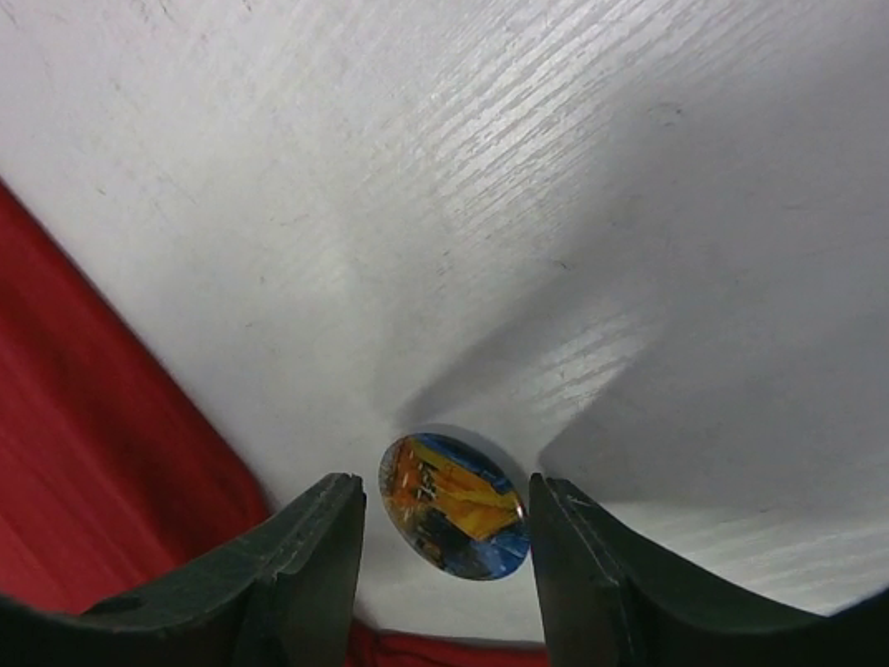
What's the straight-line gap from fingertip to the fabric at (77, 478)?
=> 17.6 cm
